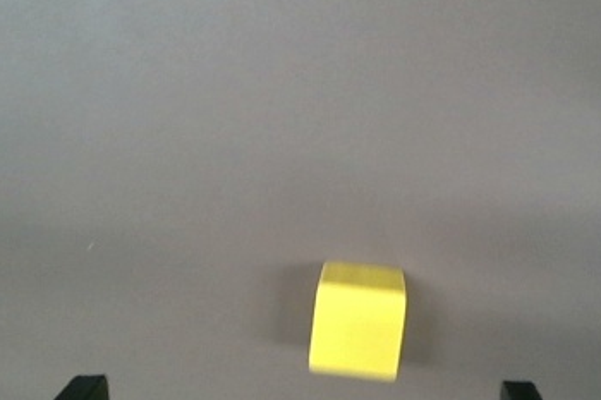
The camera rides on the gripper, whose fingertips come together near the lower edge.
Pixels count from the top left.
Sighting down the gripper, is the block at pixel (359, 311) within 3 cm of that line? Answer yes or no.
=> No.
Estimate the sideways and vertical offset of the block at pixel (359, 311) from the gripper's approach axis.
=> Right 1.5 cm and down 4.9 cm.
